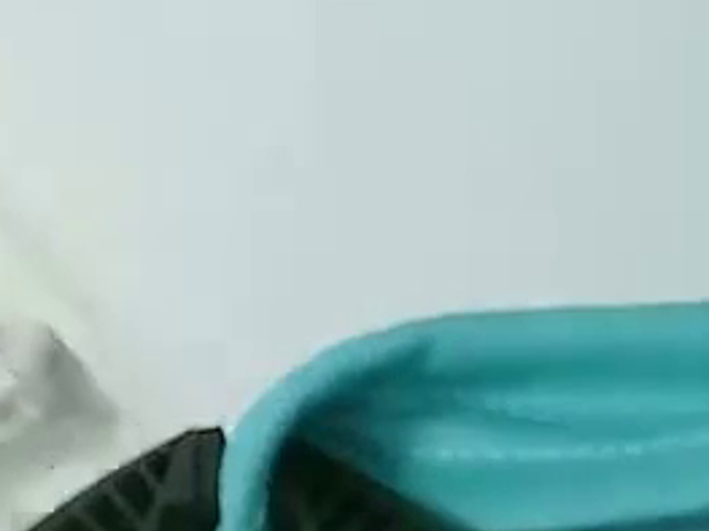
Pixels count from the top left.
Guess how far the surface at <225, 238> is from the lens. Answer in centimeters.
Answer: Close to 50.3 cm.
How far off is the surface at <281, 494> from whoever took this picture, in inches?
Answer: I'd estimate 4.8 in.
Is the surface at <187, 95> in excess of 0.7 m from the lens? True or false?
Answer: false
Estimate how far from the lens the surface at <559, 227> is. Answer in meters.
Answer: It's roughly 0.491 m from the lens.
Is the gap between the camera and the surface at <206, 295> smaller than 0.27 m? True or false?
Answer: false
